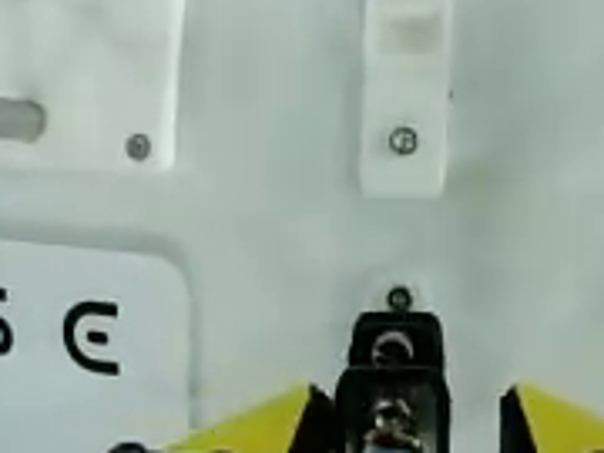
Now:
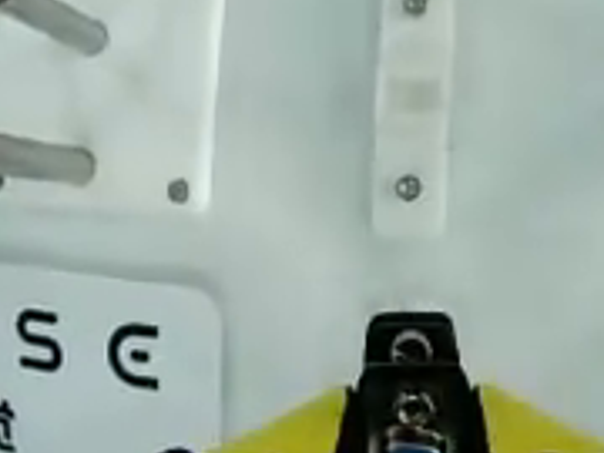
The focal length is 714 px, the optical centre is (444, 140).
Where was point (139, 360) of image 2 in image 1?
[96, 342]
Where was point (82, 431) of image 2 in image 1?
[35, 420]
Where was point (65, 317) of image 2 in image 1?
[15, 293]
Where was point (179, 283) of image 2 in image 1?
[141, 253]
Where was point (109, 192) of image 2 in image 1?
[61, 151]
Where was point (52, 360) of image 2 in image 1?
[1, 342]
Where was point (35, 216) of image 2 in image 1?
out of view
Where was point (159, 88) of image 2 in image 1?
[116, 30]
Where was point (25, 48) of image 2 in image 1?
out of view
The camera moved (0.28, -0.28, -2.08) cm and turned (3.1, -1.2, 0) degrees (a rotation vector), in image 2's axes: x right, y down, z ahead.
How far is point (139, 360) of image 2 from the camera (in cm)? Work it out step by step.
In image 1: (96, 342)
Lens distortion: too large to triangulate
Depth by eye ≈ 14.8 cm
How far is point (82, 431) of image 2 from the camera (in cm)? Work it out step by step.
In image 1: (35, 420)
Lens distortion: too large to triangulate
Depth by eye ≈ 14.6 cm
